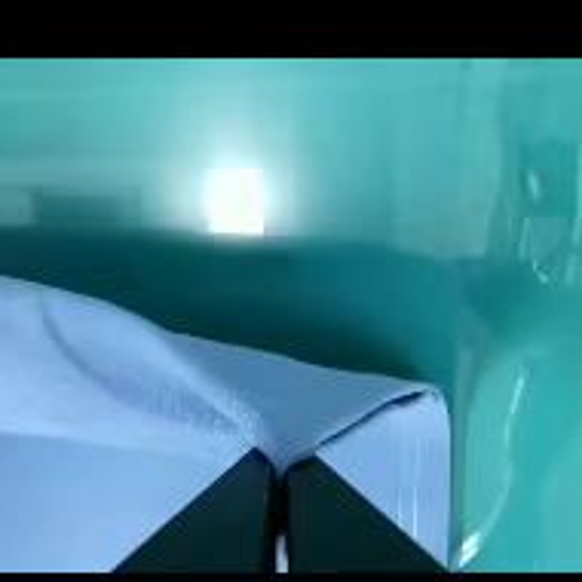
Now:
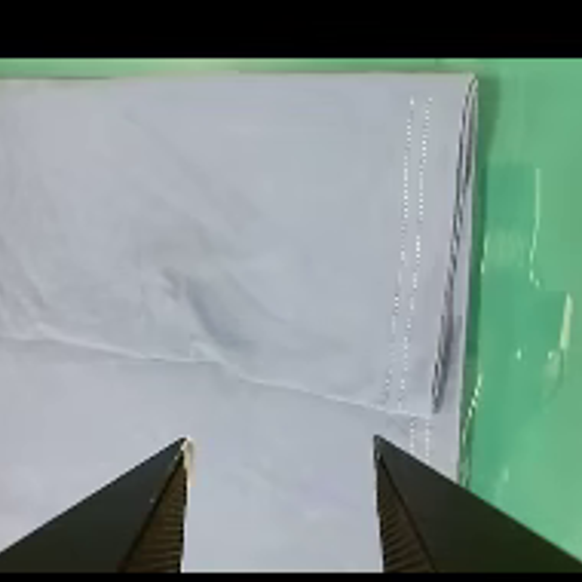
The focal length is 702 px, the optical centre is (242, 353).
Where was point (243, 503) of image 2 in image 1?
out of view
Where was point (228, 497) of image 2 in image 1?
out of view
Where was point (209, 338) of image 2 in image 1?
hidden
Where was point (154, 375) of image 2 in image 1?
hidden
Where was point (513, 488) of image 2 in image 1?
out of view
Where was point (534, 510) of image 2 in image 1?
out of view
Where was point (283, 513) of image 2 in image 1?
out of view
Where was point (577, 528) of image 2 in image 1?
out of view
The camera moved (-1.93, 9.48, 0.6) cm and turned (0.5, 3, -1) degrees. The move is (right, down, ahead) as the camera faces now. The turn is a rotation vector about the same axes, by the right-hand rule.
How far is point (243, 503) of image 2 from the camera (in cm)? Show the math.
Same point in image 1: out of view, so can't triangulate
Depth by eye ≈ 35.6 cm
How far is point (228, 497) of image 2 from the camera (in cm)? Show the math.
Same point in image 1: out of view, so can't triangulate
Depth by eye ≈ 35.8 cm
